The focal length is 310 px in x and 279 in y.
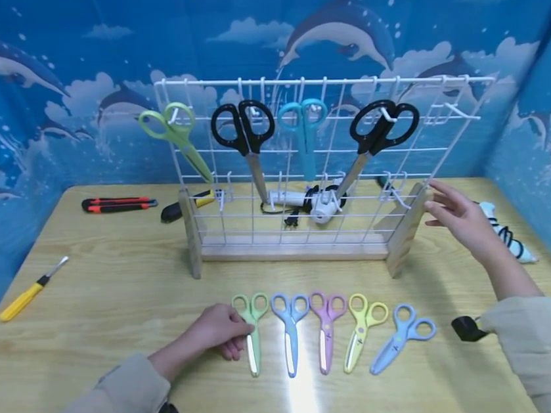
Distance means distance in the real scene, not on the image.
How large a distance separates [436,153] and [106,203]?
29.45 inches

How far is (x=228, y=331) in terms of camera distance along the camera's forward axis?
443 mm

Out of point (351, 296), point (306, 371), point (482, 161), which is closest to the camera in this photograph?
point (306, 371)

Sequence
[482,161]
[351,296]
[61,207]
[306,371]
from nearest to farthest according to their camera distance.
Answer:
[306,371] → [351,296] → [61,207] → [482,161]

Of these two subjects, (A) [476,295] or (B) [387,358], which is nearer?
(B) [387,358]

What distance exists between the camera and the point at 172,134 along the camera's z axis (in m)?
0.35

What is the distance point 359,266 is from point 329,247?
2.70 inches

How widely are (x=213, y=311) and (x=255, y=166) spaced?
24.2 cm

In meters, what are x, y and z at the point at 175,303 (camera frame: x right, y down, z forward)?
(-0.169, 0.181, 0.519)

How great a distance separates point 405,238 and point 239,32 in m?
0.46

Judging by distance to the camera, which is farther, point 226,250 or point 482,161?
point 482,161

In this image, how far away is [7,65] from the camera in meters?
0.50

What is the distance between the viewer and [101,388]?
35.0 centimetres

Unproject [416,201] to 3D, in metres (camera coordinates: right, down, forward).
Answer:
(0.209, -0.008, 0.484)

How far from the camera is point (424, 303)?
543mm

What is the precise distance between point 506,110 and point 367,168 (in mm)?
288

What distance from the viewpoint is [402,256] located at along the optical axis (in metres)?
0.55

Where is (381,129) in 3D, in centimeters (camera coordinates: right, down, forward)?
(11.8, -9.6, 35.9)

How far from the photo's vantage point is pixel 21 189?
0.54 meters

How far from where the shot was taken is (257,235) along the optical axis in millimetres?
583

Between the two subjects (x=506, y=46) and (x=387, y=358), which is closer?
(x=387, y=358)

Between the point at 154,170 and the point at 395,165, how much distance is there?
1.812ft

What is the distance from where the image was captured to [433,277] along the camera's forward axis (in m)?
0.58
